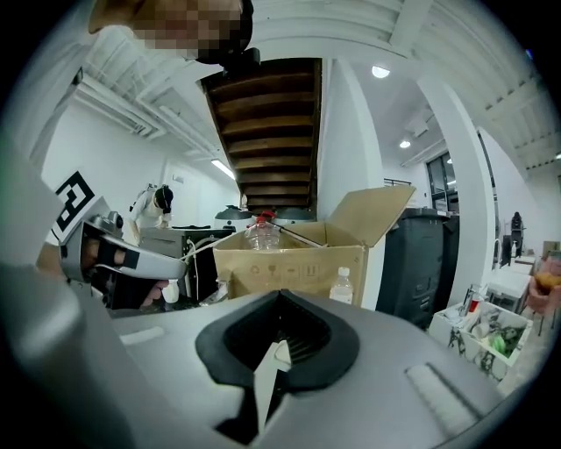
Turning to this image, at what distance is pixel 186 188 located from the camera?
8.011ft

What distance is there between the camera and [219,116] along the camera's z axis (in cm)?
129.7

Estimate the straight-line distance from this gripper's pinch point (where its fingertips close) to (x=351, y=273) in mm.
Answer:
359

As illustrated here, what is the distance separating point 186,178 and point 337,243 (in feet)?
10.210

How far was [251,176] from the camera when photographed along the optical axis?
6.888ft

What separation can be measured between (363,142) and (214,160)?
2.825 meters

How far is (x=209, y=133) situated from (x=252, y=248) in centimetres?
235.5

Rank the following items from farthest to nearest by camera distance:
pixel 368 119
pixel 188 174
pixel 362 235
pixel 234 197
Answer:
1. pixel 234 197
2. pixel 188 174
3. pixel 368 119
4. pixel 362 235

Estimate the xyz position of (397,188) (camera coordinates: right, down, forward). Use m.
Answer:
(0.419, -0.128, 0.377)

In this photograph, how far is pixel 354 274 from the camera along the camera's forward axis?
36.7 cm

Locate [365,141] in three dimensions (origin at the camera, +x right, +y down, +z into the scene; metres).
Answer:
(0.473, -0.462, 0.602)

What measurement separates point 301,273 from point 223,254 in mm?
273

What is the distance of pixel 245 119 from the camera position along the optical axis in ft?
4.653

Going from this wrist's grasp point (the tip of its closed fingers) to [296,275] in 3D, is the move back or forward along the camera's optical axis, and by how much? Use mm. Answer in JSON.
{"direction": "forward", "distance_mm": 288}

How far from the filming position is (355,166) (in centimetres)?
74.5

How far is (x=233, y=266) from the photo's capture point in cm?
43.9

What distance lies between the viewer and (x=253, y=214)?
169.1cm

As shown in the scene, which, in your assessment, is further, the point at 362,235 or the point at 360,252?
the point at 362,235

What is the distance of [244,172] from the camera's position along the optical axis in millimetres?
2098

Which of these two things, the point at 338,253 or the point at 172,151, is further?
the point at 172,151

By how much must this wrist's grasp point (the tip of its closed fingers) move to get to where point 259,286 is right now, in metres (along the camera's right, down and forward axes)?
(-0.068, 0.162, 0.321)

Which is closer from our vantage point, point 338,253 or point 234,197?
point 338,253

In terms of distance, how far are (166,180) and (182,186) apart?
1.410 ft

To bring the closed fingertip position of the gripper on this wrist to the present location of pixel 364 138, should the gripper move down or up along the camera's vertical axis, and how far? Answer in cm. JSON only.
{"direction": "up", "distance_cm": 53.9}

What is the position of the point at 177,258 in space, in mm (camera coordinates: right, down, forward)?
(-591, 198, 633)

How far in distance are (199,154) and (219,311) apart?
10.501ft

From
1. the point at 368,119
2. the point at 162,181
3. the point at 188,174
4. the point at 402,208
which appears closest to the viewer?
the point at 402,208
